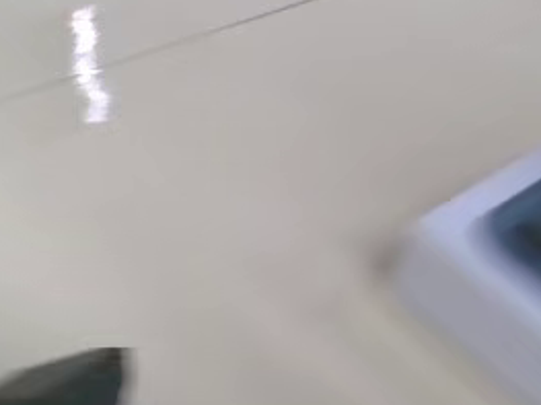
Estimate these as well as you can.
**Question:** From the camera, how far is the spot at pixel (x=459, y=223), in inches?
**Answer:** approx. 8.0 in

**Question:** From the camera, how far is the spot at pixel (x=445, y=350), in inches?
**Answer:** approx. 7.9 in

**Question:** From the camera, how far is the spot at pixel (x=426, y=371), in inches?
**Answer:** approx. 7.7 in

**Question:** From the camera, how far is the spot at pixel (x=330, y=9), in inches?
**Answer:** approx. 12.6 in

**Question:** From the camera, how far is the spot at pixel (x=237, y=44), in inches?
**Answer:** approx. 11.4 in

**Question:** From the camera, how far is the spot at pixel (x=445, y=249), in inches?
**Answer:** approx. 7.9 in

